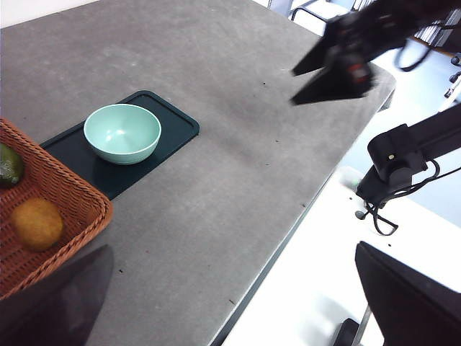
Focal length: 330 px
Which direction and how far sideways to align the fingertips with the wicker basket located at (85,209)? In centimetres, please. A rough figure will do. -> Approximately 21 centimetres left.
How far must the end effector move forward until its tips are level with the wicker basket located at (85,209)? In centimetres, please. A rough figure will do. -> 31 centimetres from the fingertips.
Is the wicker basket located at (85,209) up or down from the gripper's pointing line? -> It's down.
